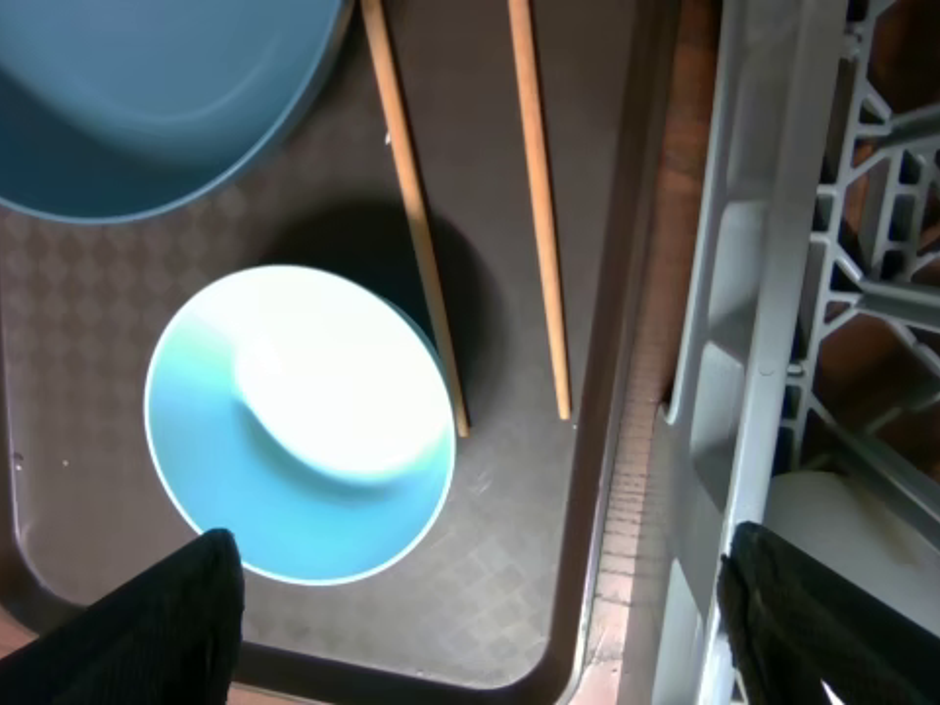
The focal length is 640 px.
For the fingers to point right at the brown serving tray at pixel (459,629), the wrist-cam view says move down.
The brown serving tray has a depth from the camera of 11 in.
